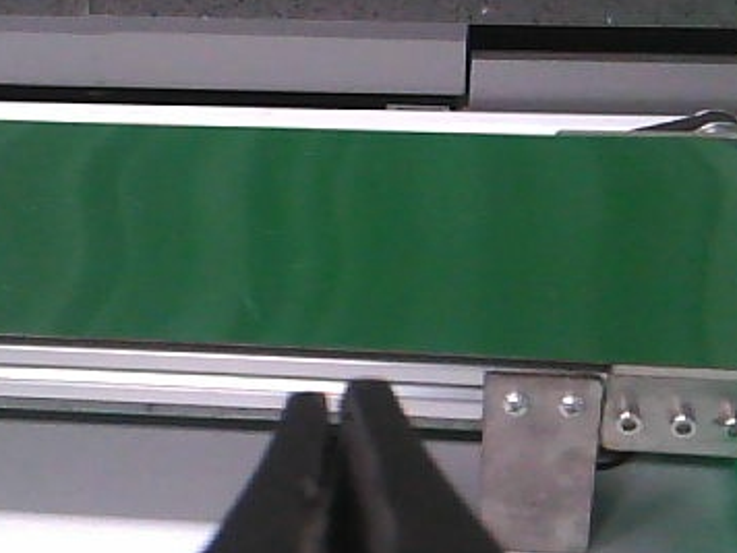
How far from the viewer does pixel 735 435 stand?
290 mm

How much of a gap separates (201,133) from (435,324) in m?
0.158

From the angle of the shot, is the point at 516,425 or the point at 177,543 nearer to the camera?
the point at 516,425

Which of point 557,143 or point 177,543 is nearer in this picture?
point 177,543

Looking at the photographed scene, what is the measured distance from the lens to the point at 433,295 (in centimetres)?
32.2

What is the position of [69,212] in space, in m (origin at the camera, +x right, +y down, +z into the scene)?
(-0.109, -0.023, 0.368)

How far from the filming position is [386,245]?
0.346 m

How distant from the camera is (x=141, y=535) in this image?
33.5 cm

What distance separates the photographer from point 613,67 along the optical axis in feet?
1.886

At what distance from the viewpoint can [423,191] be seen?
0.377 meters

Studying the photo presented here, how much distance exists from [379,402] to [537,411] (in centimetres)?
19.2

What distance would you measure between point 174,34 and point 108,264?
0.283 metres

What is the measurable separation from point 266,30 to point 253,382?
325 millimetres

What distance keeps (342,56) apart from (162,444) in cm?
29.2

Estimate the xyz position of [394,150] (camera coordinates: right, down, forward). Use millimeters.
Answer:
(10, -51, 403)

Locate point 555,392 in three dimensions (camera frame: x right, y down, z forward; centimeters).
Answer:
(5.3, 3.2, 29.2)

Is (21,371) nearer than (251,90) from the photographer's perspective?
Yes

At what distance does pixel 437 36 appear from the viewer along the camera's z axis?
0.571m

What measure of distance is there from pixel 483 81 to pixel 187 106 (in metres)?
0.180

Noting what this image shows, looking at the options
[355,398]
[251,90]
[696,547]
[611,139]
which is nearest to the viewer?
[355,398]

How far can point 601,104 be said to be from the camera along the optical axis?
1.927 feet

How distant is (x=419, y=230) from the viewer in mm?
353

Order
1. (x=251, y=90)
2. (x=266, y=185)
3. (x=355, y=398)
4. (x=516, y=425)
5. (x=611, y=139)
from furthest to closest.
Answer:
1. (x=251, y=90)
2. (x=611, y=139)
3. (x=266, y=185)
4. (x=516, y=425)
5. (x=355, y=398)
